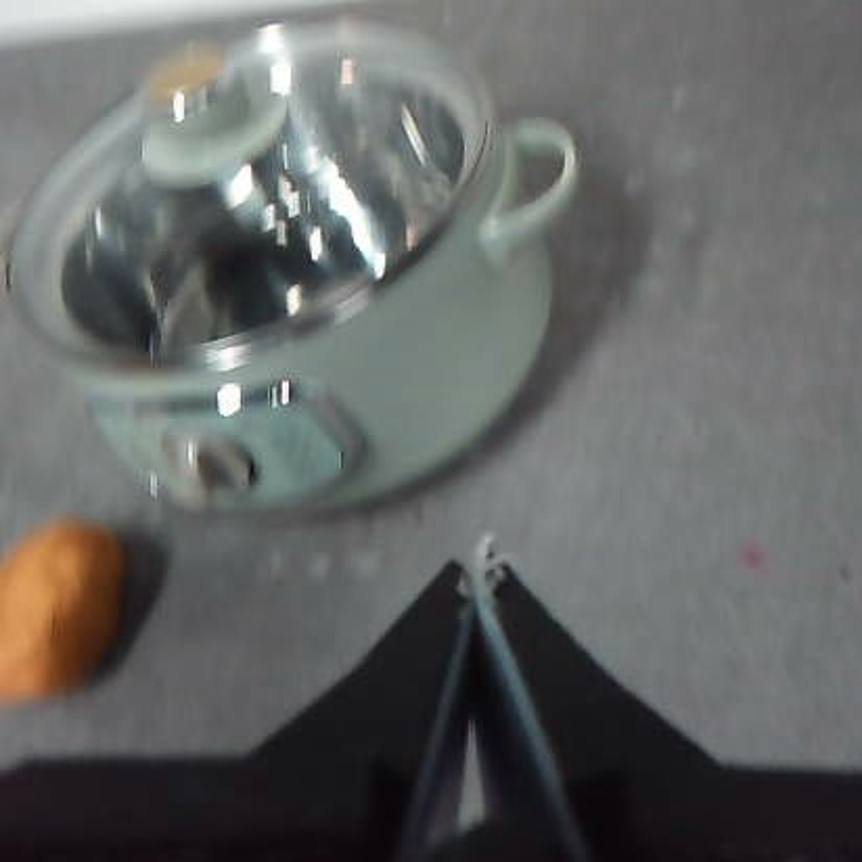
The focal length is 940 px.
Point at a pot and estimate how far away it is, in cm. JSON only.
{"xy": [281, 266], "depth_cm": 56.5}
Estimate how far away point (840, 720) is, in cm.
35.9
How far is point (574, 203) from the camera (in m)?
0.58
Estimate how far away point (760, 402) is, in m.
0.46
